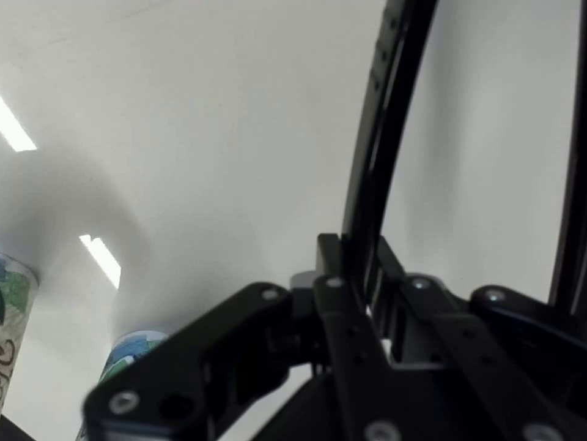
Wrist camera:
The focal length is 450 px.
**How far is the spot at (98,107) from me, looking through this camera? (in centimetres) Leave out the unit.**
23.8

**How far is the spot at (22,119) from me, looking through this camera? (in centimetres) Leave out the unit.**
23.6

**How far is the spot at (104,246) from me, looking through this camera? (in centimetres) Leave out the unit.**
29.2

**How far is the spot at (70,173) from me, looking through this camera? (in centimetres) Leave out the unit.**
25.9

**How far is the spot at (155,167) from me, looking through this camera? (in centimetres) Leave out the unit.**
26.4

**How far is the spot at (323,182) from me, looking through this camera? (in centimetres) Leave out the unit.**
28.4

